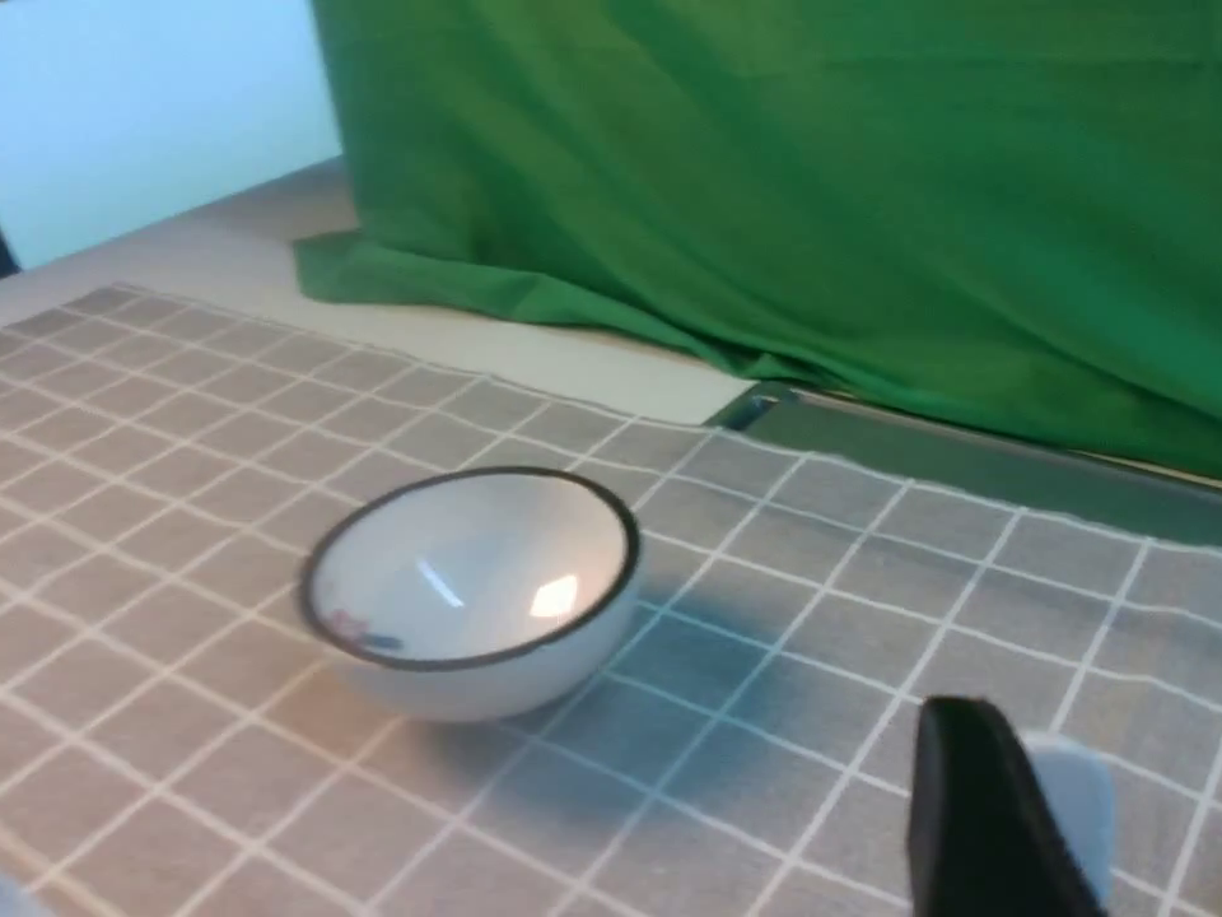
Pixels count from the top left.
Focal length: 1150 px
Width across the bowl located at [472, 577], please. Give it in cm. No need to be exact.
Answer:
11
